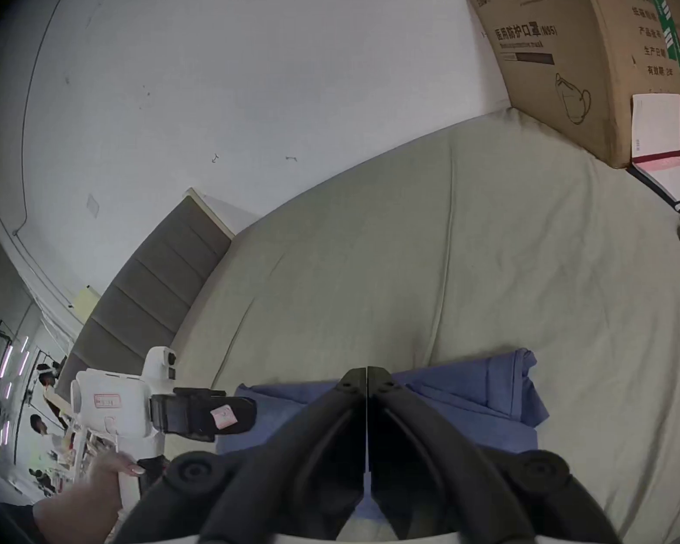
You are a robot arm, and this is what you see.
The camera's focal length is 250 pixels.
Camera-to-spot at pixel (409, 378) range?
25.2 cm

Say the depth of the spot at pixel (282, 316).
50.9 cm

What depth would a depth sensor at the camera report for the spot at pixel (239, 317)?
62.3 cm

Tell me how far it is between the spot at pixel (282, 316) and the spot at pixel (437, 57).
97.0 cm

is the spot at pixel (242, 384) more distant from the lens than the spot at pixel (173, 282)
Answer yes or no.
no

Identify whichever of the spot at pixel (437, 57) and the spot at pixel (158, 306) lies farther from the camera.
the spot at pixel (158, 306)

How far is it from the spot at pixel (242, 384) over to the spot at pixel (409, 378)?
33.0 cm

dist the spot at pixel (158, 306) to the spot at pixel (173, 282)?
13.0 cm

